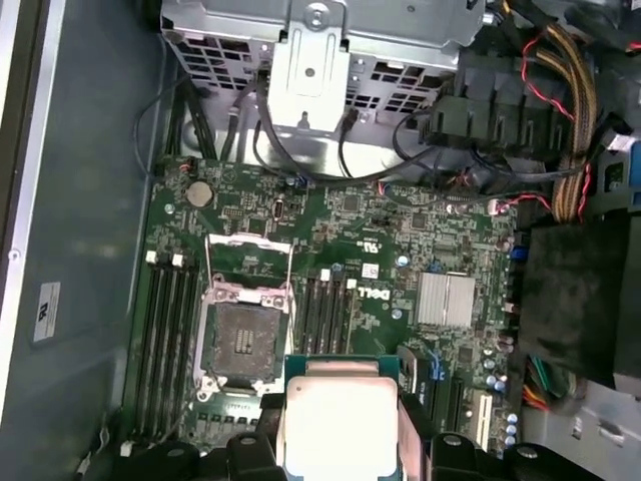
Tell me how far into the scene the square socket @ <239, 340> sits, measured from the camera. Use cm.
It's 31.9 centimetres away.
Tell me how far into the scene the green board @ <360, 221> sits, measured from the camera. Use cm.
It's 33.1 centimetres away.
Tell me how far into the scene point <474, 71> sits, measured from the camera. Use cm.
It's 25.5 centimetres away.
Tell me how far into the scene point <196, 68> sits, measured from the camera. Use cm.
It's 30.3 centimetres away.
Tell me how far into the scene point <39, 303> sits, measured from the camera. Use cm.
It's 20.0 centimetres away.
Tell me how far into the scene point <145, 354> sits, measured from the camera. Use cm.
It's 31.5 centimetres away.
